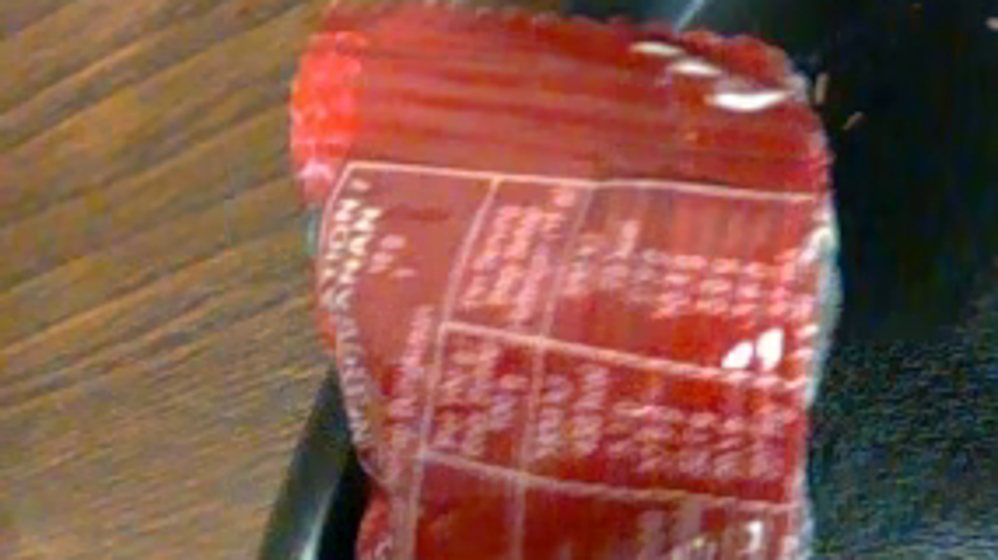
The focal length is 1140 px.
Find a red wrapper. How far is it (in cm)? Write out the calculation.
Position in the image: (555, 166)
Opposite edges: (355, 423), (807, 423)
Size in the image = 807 - 355 = 452 px
Actual size ≈ 2.9 cm
Distance = focal length × actual size / size in the image = 1140 × 2.9 / 452 = 7.3 cm
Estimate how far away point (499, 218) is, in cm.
7.2
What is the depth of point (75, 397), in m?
0.132
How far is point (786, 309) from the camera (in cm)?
7.1
